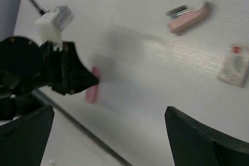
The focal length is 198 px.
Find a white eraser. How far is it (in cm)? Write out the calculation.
Position in the image: (237, 65)
Opposite edges: (228, 84), (245, 46)
Apparent size = √((245 - 228)² + (84 - 46)²) = 42 px
Actual size ≈ 5.5 cm
Depth = focal length · actual size / apparent size = 198 · 5.5 / 42 = 25.9 cm
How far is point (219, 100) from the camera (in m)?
0.294
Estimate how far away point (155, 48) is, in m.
0.364
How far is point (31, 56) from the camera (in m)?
0.253
